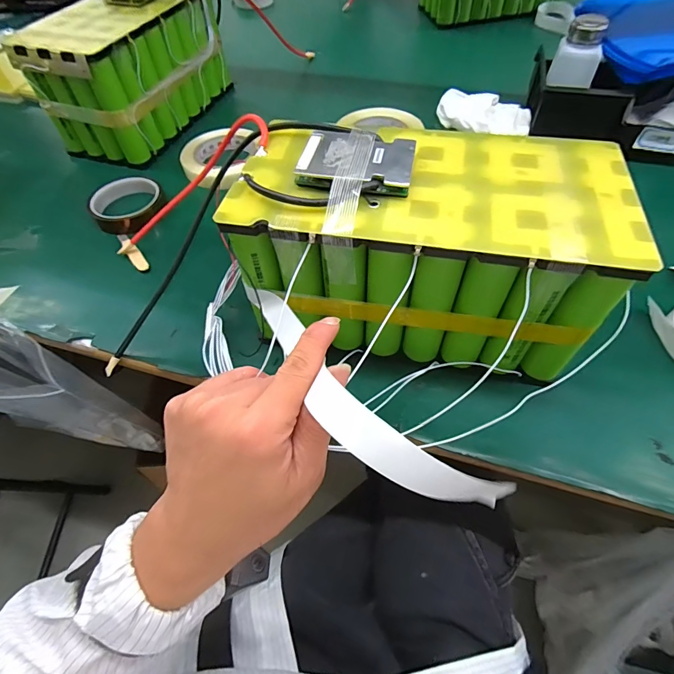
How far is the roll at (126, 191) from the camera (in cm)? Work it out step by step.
Edge pixels: (87, 202), (163, 202)
True size ≈ 9.8 cm
Apparent size = 163 − 87 = 76 px
Focal length ≈ 390 px
Depth = focal length × true size ÷ apparent size = 390 × 9.8 ÷ 76 = 50.3 cm
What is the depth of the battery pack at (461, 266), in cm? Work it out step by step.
Edge pixels: (215, 224), (662, 258)
True size ≈ 37.8 cm
Apparent size = √((662 − 215)² + (258 − 224)²) = 448 px
Depth = focal length × true size ÷ apparent size = 390 × 37.8 ÷ 448 = 32.9 cm
